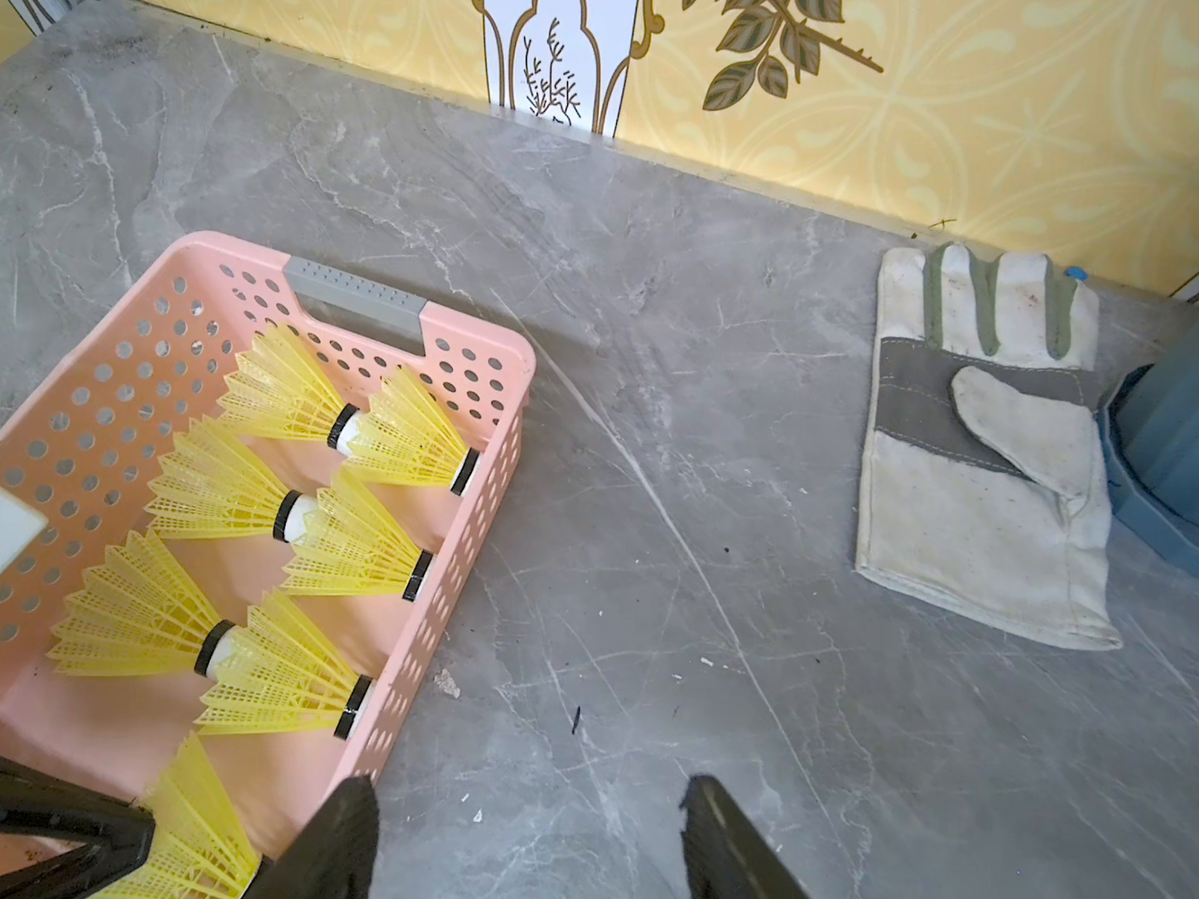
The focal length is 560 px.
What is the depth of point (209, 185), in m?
0.450
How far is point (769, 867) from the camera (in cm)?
7.3
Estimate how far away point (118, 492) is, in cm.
30.7
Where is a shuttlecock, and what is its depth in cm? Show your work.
Location: (220, 492)
Edges: (230, 537), (233, 427)
Span in the image = √((233 - 230)² + (537 - 427)²) = 110 px
Physical span ≈ 5.5 cm
Distance from the camera = focal length · physical span / span in the image = 560 · 5.5 / 110 = 28.0 cm
